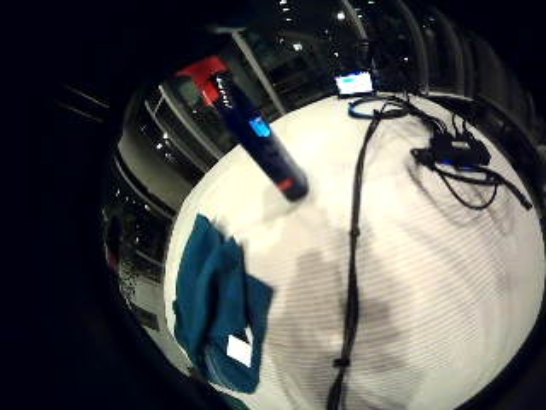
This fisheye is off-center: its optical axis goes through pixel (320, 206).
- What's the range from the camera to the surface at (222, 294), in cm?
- Roughly 15.4 centimetres
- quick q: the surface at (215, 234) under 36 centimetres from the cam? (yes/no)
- Yes
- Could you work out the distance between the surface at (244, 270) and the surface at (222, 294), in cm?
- Roughly 6.0 centimetres
